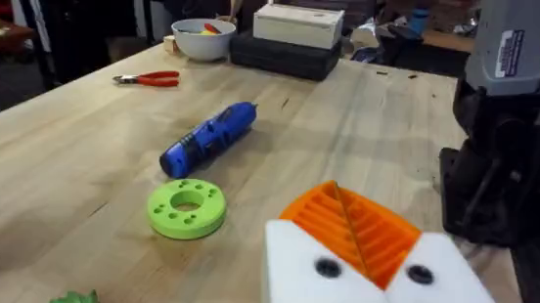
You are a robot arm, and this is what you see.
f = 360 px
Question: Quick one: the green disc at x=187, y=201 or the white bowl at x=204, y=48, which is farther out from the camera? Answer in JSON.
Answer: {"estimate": "white bowl"}

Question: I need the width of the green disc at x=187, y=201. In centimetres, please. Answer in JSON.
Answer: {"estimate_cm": 8.7}

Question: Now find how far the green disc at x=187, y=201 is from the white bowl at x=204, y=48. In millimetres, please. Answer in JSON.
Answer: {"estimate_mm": 510}

